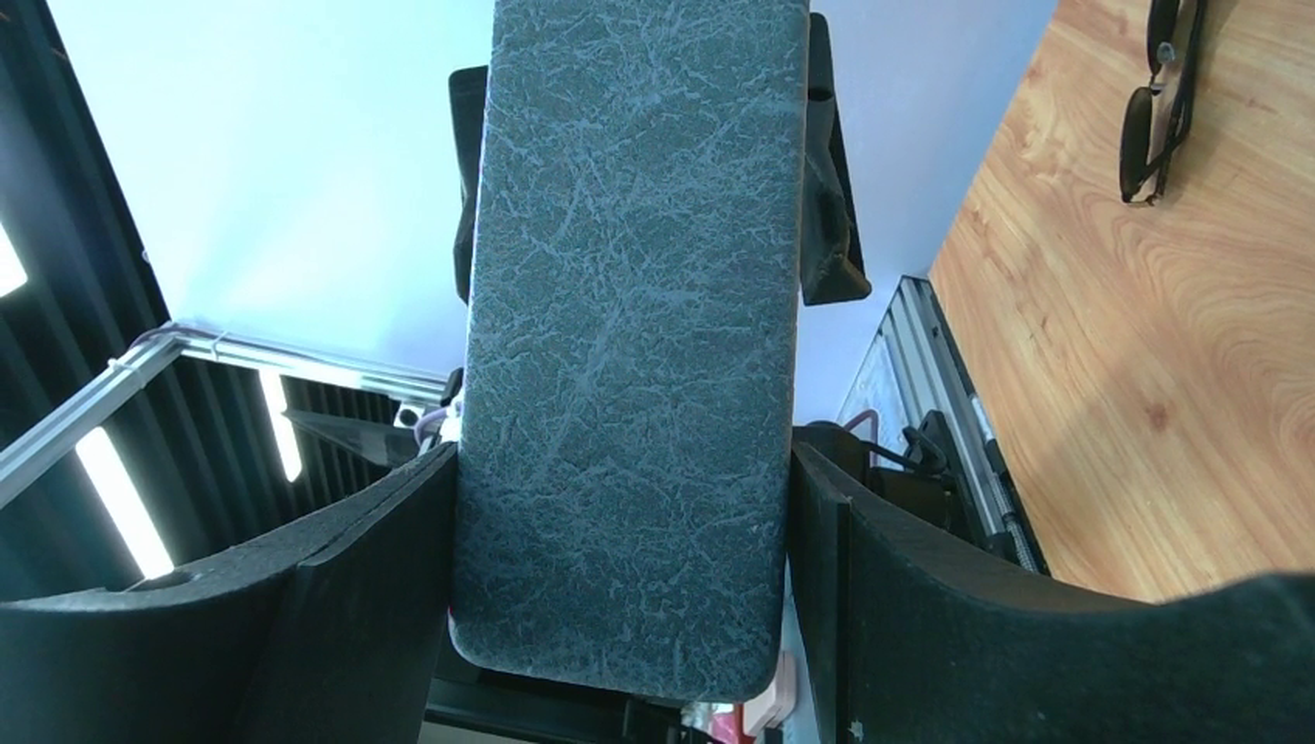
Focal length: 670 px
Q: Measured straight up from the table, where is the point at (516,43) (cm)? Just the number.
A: 30.2
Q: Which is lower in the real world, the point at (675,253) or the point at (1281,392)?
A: point at (1281,392)
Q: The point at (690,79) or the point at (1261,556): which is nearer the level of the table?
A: point at (1261,556)
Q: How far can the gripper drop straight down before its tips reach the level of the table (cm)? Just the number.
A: 26.3
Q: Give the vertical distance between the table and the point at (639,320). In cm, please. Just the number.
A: 26.5
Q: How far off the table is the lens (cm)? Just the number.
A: 26.2
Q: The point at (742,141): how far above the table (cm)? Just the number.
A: 25.3
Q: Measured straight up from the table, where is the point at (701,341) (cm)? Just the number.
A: 25.3
